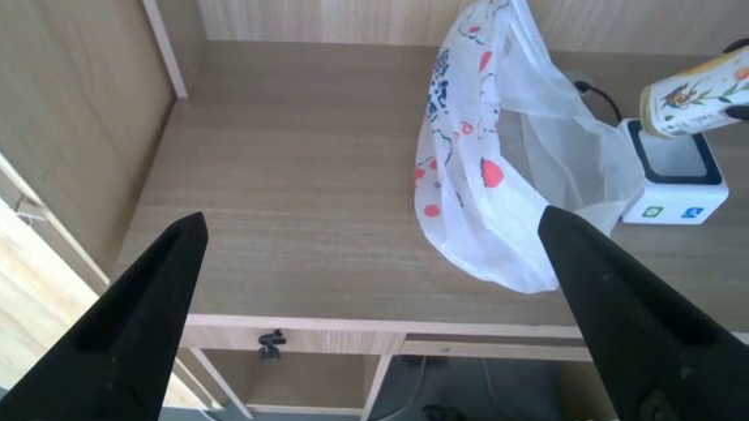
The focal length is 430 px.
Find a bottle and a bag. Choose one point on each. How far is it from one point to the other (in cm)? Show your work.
Bottle: pixel (697, 97), depth ~ 42.7 cm
Bag: pixel (487, 170), depth ~ 40.4 cm
Offset across the image ~ 23.2 cm
Depth offset = 42.7 - 40.4 = 2.3 cm
Distance = sqrt(offset across the image**2 + depth offset**2) = sqrt(23.2**2 + 2.3**2) = 23.3 cm
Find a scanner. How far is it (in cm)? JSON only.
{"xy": [679, 176], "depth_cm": 47.6}
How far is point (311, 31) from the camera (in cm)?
67.6
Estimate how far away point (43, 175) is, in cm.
37.9
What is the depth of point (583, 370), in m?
1.023
